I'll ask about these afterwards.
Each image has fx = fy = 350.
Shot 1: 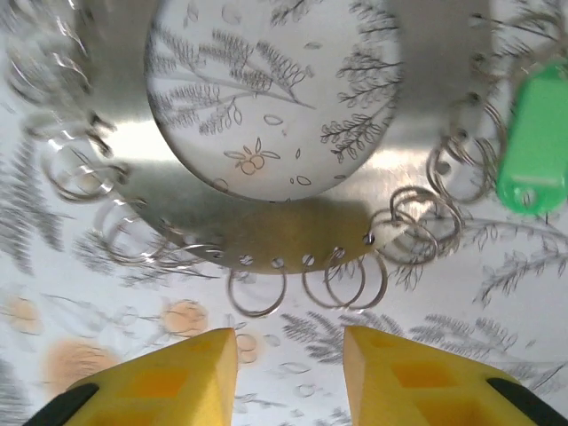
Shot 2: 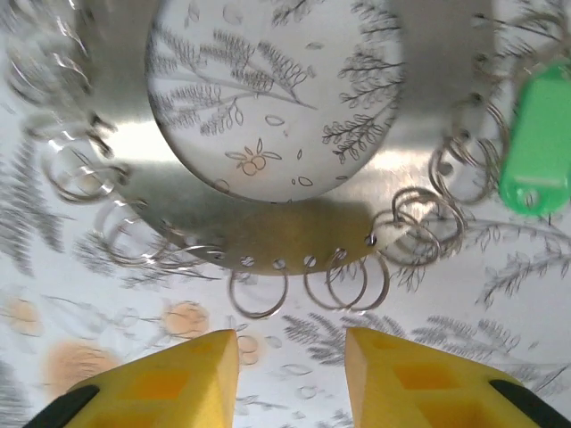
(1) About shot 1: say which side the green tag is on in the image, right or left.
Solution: right
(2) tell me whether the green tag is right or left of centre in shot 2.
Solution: right
